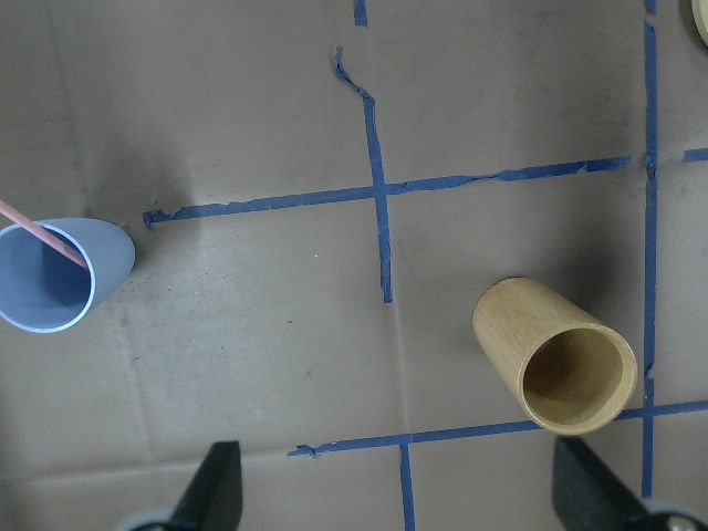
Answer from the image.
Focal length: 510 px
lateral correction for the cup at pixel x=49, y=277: Left.
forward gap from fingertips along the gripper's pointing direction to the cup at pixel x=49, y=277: 25.0 cm.
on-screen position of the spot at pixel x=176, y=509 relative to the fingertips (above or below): Below.
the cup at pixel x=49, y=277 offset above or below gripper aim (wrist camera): Up: 2.6 cm.
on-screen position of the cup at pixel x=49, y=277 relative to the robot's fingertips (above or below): Above.
